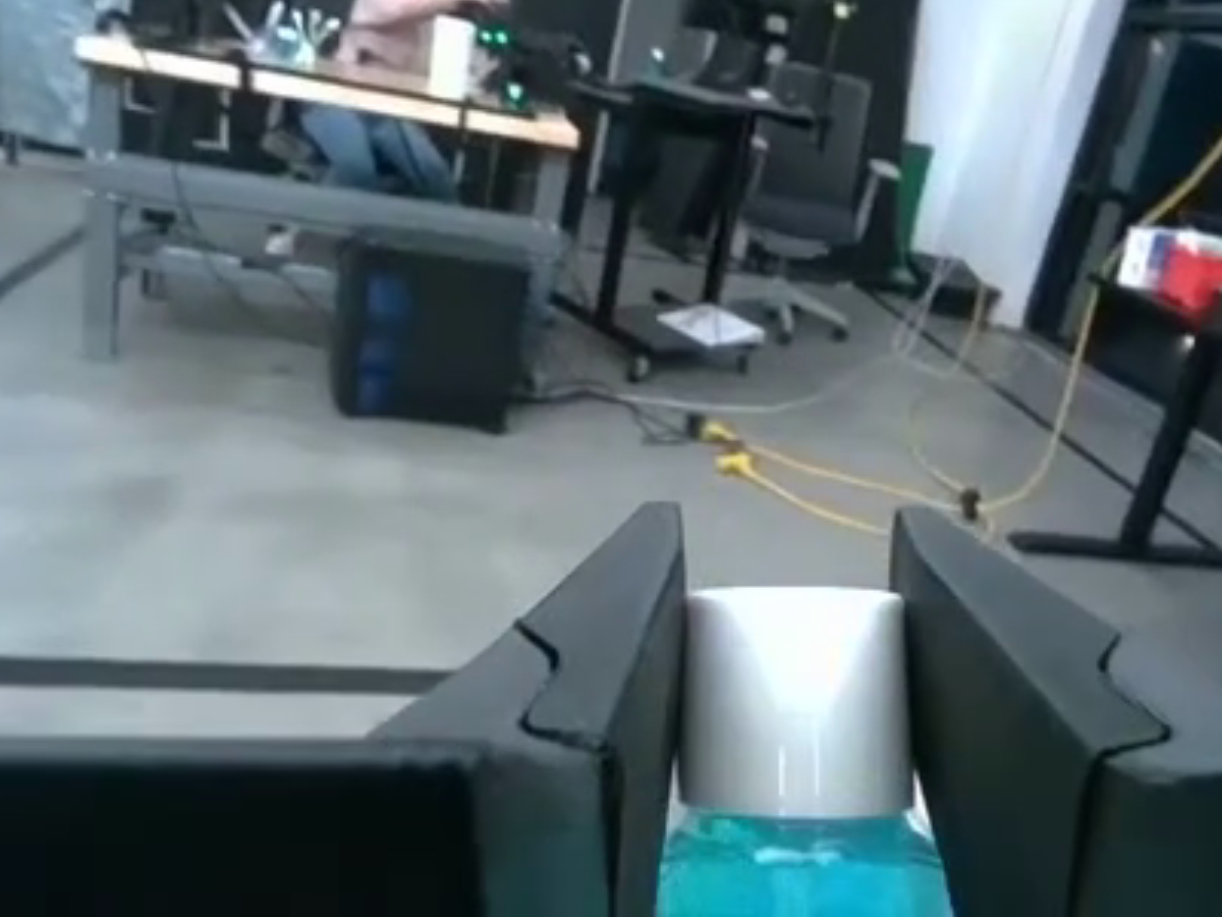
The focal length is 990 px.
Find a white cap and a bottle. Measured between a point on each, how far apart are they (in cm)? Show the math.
White cap: at (792, 683), depth: about 9.0 cm
Bottle: at (792, 842), depth: about 8.7 cm
Difference across the image: about 1.3 cm
Depth difference = 9.0 - 8.7 = 0.3 cm
Total distance = sqrt(difference across the image^2 + depth difference^2) = sqrt(1.3^2 + 0.3^2) = 1.3 cm
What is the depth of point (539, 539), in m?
2.241
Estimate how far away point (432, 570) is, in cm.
203.3
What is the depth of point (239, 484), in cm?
218.4
